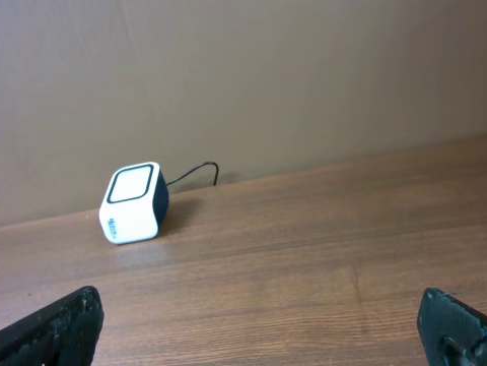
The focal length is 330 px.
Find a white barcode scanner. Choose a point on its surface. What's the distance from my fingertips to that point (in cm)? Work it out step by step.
Where the fingertips would meet: pixel (259, 303), depth ≈ 9.5 cm
White barcode scanner: pixel (136, 199), depth ≈ 50.9 cm
Ahead = object depth − fingertip depth = 50.9 − 9.5 = 41.4 cm
Right of the fingertips ≈ -19.2 cm
Down from the fingertips ≈ -0.7 cm
Straight-line distance = √(ahead² + right² + down²) = √(41.4² + (-19.2)² + (-0.7)²) = 45.6 cm
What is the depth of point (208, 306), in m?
0.361
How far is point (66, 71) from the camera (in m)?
0.585
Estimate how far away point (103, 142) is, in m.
0.642
